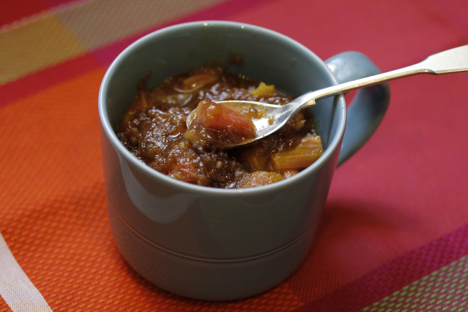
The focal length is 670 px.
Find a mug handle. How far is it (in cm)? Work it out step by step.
Position in the image: (362, 101)
Edge pixels: (356, 52), (361, 145)
Size in the image = sqrt((361 - 356)^2 + (145 - 52)^2) = 93 px
True size ≈ 3.8 cm
Depth = focal length * true size / size in the image = 670 * 3.8 / 93 = 27.4 cm
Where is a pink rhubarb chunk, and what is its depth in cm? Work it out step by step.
Position in the image: (223, 119)
Edge pixels: (195, 110), (254, 129)
Size in the image = sqrt((254 - 195)^2 + (129 - 110)^2) = 62 px
True size ≈ 2.3 cm
Depth = focal length * true size / size in the image = 670 * 2.3 / 62 = 24.9 cm
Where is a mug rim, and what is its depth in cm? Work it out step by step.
Position in the image: (208, 189)
Edge pixels: (98, 101), (341, 136)
Size in the image = sqrt((341 - 98)^2 + (136 - 101)^2) = 246 px
True size ≈ 8.2 cm
Depth = focal length * true size / size in the image = 670 * 8.2 / 246 = 22.3 cm
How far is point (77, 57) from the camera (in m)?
0.354
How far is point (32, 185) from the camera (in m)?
0.294
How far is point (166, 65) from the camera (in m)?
0.284
